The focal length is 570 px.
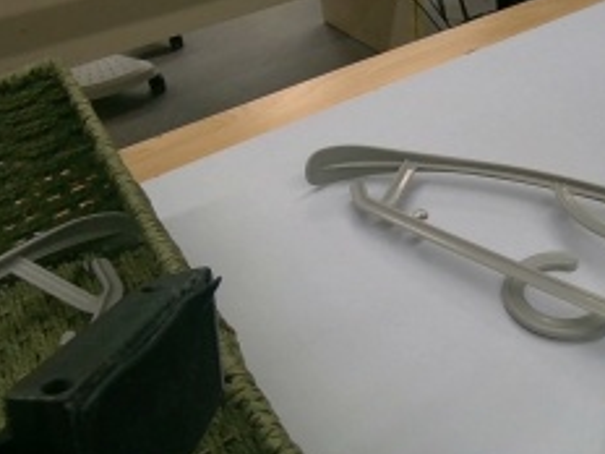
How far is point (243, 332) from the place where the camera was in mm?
318

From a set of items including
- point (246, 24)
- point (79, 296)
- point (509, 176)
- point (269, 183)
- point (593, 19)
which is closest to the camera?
point (79, 296)

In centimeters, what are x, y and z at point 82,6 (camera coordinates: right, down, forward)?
(-46.4, -47.3, 134.6)

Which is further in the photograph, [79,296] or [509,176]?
[509,176]

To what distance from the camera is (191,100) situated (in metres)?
1.86

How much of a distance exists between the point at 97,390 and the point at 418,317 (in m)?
0.25

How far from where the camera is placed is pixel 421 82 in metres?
0.51

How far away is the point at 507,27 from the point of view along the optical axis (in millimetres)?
602

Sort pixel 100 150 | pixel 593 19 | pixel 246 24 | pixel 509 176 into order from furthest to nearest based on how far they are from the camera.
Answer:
1. pixel 246 24
2. pixel 593 19
3. pixel 509 176
4. pixel 100 150

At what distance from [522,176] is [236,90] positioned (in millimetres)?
1602

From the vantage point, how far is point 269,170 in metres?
0.43

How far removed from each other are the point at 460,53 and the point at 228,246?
0.34 metres

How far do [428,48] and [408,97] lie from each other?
0.13 metres

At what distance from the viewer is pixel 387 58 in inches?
23.28

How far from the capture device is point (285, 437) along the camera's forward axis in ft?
0.44

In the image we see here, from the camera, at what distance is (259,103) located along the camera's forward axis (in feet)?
1.83

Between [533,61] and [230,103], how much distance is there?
54.69 inches

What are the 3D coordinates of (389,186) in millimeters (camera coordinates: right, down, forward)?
(61, -28, 390)

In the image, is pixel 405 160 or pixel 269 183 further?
pixel 269 183

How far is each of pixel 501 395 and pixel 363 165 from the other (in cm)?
19.4

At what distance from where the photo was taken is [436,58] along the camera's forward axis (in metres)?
0.57

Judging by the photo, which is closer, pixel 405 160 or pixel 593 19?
pixel 405 160

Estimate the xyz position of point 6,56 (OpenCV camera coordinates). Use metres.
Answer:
(-0.607, -0.354, 1.328)
